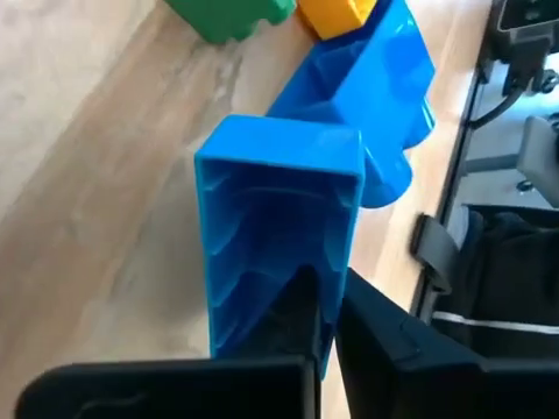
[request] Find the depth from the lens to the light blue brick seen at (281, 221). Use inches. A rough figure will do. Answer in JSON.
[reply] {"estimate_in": 4}
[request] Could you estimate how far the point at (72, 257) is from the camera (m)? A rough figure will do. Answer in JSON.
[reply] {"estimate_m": 0.09}
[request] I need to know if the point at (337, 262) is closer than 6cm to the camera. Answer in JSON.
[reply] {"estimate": false}
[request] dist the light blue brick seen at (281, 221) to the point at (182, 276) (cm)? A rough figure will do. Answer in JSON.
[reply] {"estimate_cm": 4}
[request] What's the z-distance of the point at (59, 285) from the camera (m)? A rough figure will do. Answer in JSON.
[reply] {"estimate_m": 0.09}
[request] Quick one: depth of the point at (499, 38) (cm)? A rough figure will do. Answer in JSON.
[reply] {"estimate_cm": 27}
